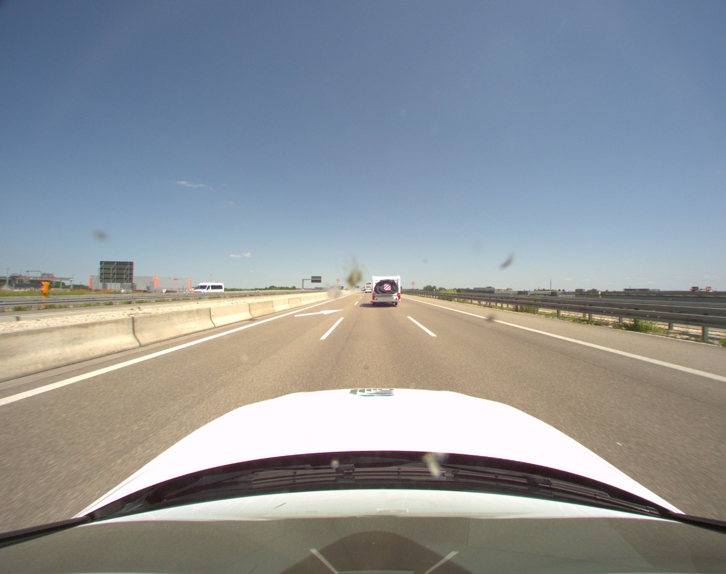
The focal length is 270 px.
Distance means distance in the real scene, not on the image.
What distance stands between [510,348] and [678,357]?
3.17m

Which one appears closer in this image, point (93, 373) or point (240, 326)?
point (93, 373)

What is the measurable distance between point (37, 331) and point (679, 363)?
1246 centimetres

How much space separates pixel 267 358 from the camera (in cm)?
595

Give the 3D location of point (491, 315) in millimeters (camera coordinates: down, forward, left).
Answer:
(1604, 14654, -6658)

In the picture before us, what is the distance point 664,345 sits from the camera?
6960 mm

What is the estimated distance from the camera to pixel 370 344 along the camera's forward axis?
7.31m

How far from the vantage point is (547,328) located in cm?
1005

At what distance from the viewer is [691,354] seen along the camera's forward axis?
6.01 metres

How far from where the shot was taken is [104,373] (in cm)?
503

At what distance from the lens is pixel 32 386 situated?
4.32 metres

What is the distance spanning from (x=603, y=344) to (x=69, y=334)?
41.3 ft

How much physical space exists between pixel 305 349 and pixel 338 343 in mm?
1039

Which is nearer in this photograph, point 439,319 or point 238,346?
point 238,346

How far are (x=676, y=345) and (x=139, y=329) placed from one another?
14.2 m

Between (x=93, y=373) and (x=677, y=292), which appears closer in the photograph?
(x=93, y=373)

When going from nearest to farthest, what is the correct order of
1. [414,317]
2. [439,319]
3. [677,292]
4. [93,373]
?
1. [93,373]
2. [439,319]
3. [414,317]
4. [677,292]

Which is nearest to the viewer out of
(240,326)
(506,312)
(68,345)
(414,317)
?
(68,345)

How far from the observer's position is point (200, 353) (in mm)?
6467

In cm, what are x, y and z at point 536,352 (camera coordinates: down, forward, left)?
(153, 631, -392)

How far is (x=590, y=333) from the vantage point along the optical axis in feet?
28.7

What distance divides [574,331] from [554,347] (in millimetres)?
3464

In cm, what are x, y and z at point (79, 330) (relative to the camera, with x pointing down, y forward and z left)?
(99, 602, 639)
